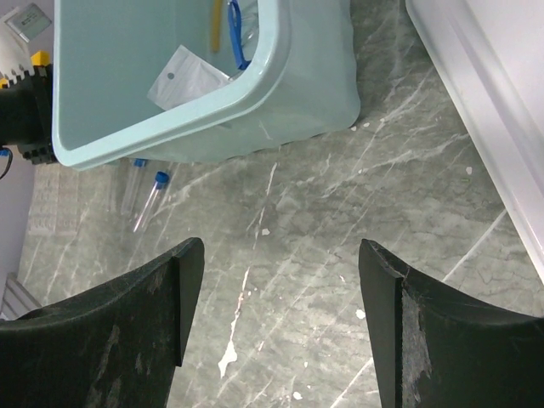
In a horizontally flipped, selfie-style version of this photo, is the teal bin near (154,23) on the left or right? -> right
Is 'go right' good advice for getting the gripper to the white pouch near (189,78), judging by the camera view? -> no
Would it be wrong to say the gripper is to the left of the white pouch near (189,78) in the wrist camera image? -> yes
